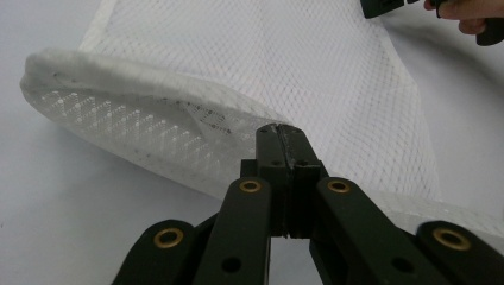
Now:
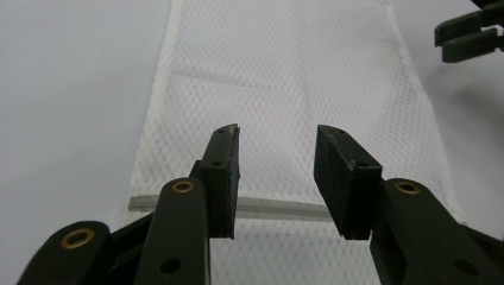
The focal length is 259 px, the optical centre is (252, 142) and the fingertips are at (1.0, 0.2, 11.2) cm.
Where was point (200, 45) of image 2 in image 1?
[137, 27]
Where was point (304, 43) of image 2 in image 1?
[267, 27]
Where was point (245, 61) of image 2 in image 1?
[191, 45]
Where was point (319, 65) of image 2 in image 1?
[282, 51]
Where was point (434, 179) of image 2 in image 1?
[420, 173]
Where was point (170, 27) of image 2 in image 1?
[103, 7]
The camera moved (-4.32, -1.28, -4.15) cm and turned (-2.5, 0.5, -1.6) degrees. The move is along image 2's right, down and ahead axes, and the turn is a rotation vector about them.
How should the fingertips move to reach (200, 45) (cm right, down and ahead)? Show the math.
In image 1: (137, 27)
Lens distortion: small
Corrected for the turn = (137, 27) rotated by (2.5, -0.5, 1.6) degrees = (135, 9)
Disparity in x = 135 − 200 = -65 px
Pixels from centre = 135 − 252 = -117 px
Depth = (focal length × move right − pixels from centre × move ahead) / disparity = (259 × (-4.32) − (-117) × (-4.15)) / (-65) = (-1118.88 − 485.55) / (-65) = -1604.43 / (-65) = 24.7 cm
Right of the camera = (x − centre x) × depth / focal length = (200 − 252) × 24.7 / 259 = -5.0 cm
Down from the camera = (y − centre y) × depth / focal length = (45 − 142) × 24.7 / 259 = -9.3 cm
Offset = (right, down, depth) − fingertips = (-5.0, -9.3, 24.7) − (1.0, 0.2, 11.2) = (-6.0, -9.5, 13.5) cm
Would closing now pinch that exact spot? no
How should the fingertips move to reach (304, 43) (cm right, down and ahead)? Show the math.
In image 1: (267, 27)
Lens distortion: small
Corrected for the turn = (267, 27) rotated by (2.5, -0.5, 1.6) degrees = (268, 14)
Disparity in x = 268 − 304 = -36 px
Pixels from centre = 268 − 252 = 16 px
Depth = (focal length × move right − pixels from centre × move ahead) / disparity = (259 × (-4.32) − 16 × (-4.15)) / (-36) = (-1118.88 − (-66.4)) / (-36) = -1052.48 / (-36) = 29.2 cm
Right of the camera ≈ 6.0 cm
Down from the camera ≈ -11.3 cm
Offset = (right, down, depth) − fingertips = (6.0, -11.3, 29.2) − (1.0, 0.2, 11.2) = (5.0, -11.5, 18.0) cm
Would closing now pinch that exact spot? no
